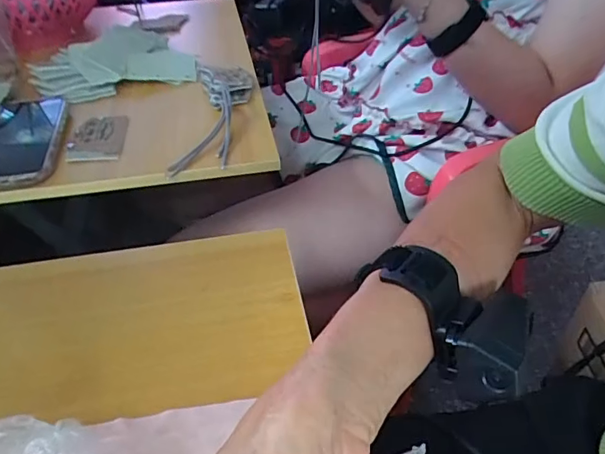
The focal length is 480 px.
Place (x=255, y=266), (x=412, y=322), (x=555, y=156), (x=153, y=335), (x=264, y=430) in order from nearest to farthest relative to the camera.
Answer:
(x=264, y=430)
(x=412, y=322)
(x=555, y=156)
(x=153, y=335)
(x=255, y=266)

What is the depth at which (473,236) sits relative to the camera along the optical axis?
0.946 ft

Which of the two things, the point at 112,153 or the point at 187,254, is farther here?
the point at 112,153

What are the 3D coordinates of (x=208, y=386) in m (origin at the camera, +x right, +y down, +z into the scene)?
(-0.064, 0.109, 0.329)

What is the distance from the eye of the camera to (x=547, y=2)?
526mm

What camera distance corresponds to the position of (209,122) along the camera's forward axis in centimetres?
56.1

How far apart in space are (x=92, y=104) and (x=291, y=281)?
369 millimetres

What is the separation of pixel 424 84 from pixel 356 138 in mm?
111

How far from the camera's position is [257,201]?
24.56 inches

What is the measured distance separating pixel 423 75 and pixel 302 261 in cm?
29.0

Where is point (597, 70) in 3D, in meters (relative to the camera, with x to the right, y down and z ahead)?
(0.330, -0.175, 0.539)

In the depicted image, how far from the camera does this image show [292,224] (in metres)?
0.569

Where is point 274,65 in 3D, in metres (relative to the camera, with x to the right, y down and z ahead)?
(-0.050, -0.289, 0.861)

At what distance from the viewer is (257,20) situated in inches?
36.24

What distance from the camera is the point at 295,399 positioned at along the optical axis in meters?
0.196

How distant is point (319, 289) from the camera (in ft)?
2.012

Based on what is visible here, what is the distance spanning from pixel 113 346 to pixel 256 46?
25.67 inches

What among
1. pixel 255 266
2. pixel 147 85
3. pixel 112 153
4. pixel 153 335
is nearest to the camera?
pixel 153 335

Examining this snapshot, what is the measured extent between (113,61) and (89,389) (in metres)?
0.413

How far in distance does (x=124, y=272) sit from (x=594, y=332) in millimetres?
622

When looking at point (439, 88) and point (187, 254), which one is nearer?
point (187, 254)

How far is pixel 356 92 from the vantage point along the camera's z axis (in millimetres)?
693

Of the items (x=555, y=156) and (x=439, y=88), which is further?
(x=439, y=88)
